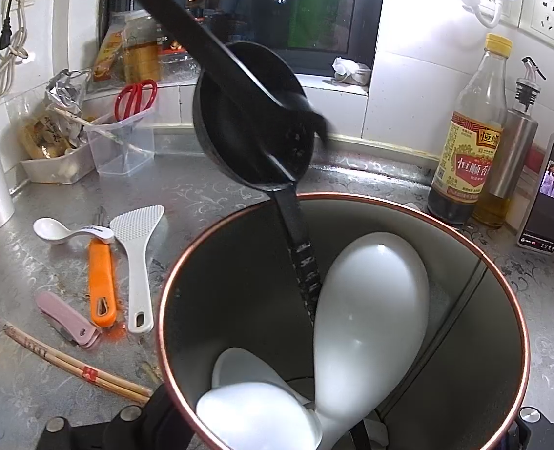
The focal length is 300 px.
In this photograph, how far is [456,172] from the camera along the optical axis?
301mm

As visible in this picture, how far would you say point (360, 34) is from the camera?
1.356 ft

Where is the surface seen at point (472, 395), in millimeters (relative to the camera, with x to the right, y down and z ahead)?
(70, 61, 79)

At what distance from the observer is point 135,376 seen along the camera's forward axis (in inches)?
7.02

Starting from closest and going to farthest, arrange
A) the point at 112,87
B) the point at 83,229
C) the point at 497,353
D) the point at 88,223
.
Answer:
the point at 497,353, the point at 83,229, the point at 88,223, the point at 112,87

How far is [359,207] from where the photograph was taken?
0.11 m

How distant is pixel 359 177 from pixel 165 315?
1.278ft

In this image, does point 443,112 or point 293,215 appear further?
point 443,112

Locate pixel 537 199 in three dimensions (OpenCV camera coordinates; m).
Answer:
(0.318, -0.046, 0.271)

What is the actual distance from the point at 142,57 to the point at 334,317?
1.810ft

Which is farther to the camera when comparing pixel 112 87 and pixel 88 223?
pixel 112 87

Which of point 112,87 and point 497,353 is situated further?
point 112,87

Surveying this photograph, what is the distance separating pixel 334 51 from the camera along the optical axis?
458mm

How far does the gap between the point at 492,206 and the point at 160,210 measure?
1.381 feet

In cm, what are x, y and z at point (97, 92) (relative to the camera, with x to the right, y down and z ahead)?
(-37.9, -28.2, 49.9)

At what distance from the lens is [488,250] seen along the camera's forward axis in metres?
0.29

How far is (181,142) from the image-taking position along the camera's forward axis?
0.48 m

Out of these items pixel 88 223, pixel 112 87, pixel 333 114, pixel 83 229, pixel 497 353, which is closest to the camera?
pixel 497 353

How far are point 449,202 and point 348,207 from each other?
0.28 metres

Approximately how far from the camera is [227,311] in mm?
108

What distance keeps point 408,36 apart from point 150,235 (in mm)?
398

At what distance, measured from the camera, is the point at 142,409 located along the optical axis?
7.3 cm

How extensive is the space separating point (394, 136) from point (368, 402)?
40.1cm
